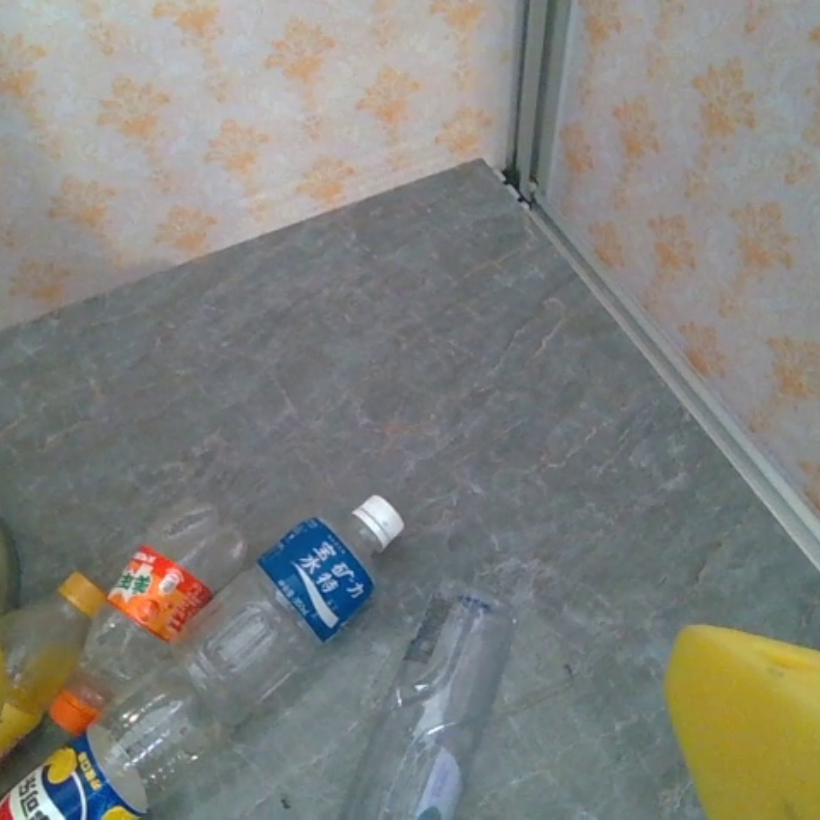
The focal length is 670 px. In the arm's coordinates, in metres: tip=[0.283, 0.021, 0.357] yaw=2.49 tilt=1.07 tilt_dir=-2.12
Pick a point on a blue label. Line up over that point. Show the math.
Blue label: at (313, 568)
Going straight down, the gripper lands at: (446, 809)
Offset right in the picture ≈ -0.064 m
Offset up in the picture ≈ 0.121 m
Picture right, in the arm's axes = (cos(yaw), sin(yaw)) = (cos(2.49), sin(2.49)) = (-0.795, 0.606)
Picture up, in the arm's axes = (-sin(yaw), cos(yaw)) = (-0.606, -0.795)
Move = offset right * picture right + offset up * picture up = -0.064 * (-0.795, 0.606) + 0.121 * (-0.606, -0.795) = (-0.022, -0.135) m
Target = tip + move = (0.283, 0.021) + (-0.022, -0.135) = (0.261, -0.114) m
Distance to move = sqrt((-0.022)^2 + (-0.135)^2) = 0.137 m
Already lined up (within 0.02 m)? 0.137 >= 0.02, so no
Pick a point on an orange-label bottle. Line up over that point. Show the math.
Orange-label bottle: at (158, 593)
Going straight down, the gripper lands at: (446, 809)
Offset right in the picture ≈ -0.162 m
Offset up in the picture ≈ 0.113 m
Picture right, in the arm's axes = (cos(yaw), sin(yaw)) = (cos(2.49), sin(2.49)) = (-0.795, 0.606)
Picture up, in the arm's axes = (-sin(yaw), cos(yaw)) = (-0.606, -0.795)
Move = offset right * picture right + offset up * picture up = -0.162 * (-0.795, 0.606) + 0.113 * (-0.606, -0.795) = (0.060, -0.188) m
Target = tip + move = (0.283, 0.021) + (0.060, -0.188) = (0.343, -0.167) m
Distance to move = sqrt(0.060^2 + (-0.188)^2) = 0.197 m
Already lined up (within 0.02 m)? 0.197 >= 0.02, so no
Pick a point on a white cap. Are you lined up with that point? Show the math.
White cap: at (378, 513)
Going straight down, the gripper lands at: (446, 809)
Offset right in the picture ≈ -0.026 m
Offset up in the picture ≈ 0.161 m
Picture right, in the arm's axes = (cos(yaw), sin(yaw)) = (cos(2.49), sin(2.49)) = (-0.795, 0.606)
Picture up, in the arm's axes = (-sin(yaw), cos(yaw)) = (-0.606, -0.795)
Move = offset right * picture right + offset up * picture up = -0.026 * (-0.795, 0.606) + 0.161 * (-0.606, -0.795) = (-0.077, -0.144) m
Target = tip + move = (0.283, 0.021) + (-0.077, -0.144) = (0.206, -0.123) m
Distance to move = sqrt((-0.077)^2 + (-0.144)^2) = 0.163 m
Lined up (within 0.02 m)? 0.163 >= 0.02, so no
